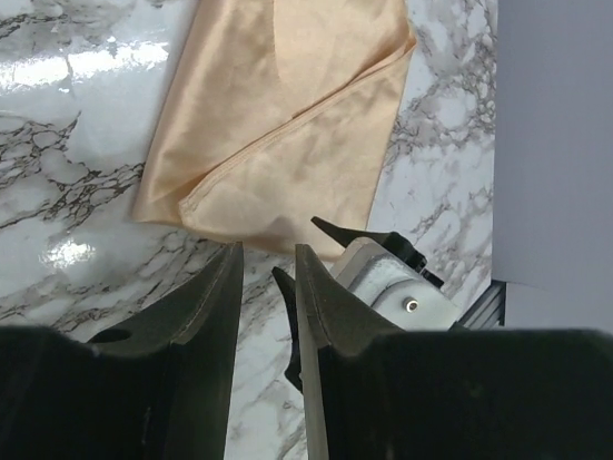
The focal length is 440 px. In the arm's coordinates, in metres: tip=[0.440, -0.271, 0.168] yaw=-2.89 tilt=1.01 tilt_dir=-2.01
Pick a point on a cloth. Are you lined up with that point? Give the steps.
Cloth: pixel (277, 119)
Where the gripper would land, going straight down: (95, 201)
Gap right in the picture: about 0.141 m
Gap up in the picture: about 0.047 m
Picture right, in the arm's axes = (cos(yaw), sin(yaw)) = (cos(-2.89), sin(-2.89)) = (-0.969, -0.249)
Picture up, in the arm's axes = (-sin(yaw), cos(yaw)) = (0.249, -0.969)
Move = gap right * picture right + gap up * picture up = 0.141 * (-0.969, -0.249) + 0.047 * (0.249, -0.969) = (-0.125, -0.081) m
New position = tip + move = (0.440, -0.271) + (-0.125, -0.081) = (0.315, -0.352) m
Distance to move = sqrt((-0.125)^2 + (-0.081)^2) = 0.149 m
Lined up (within 0.02 m)? 0.149 >= 0.02, so no
